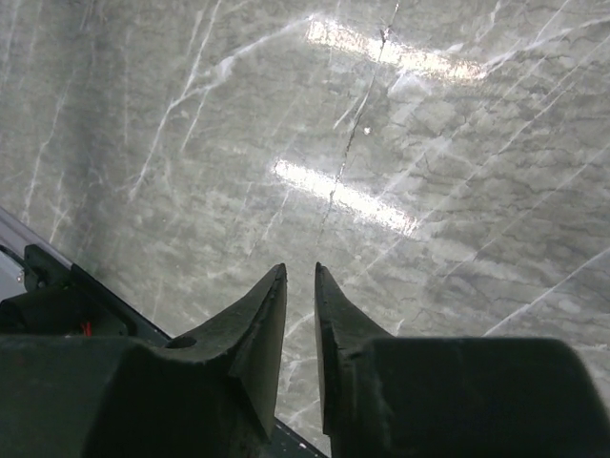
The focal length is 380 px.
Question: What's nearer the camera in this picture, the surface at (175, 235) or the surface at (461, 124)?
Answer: the surface at (461, 124)

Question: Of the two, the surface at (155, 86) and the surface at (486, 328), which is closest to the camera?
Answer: the surface at (486, 328)

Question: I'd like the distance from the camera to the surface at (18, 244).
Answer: 0.486 metres

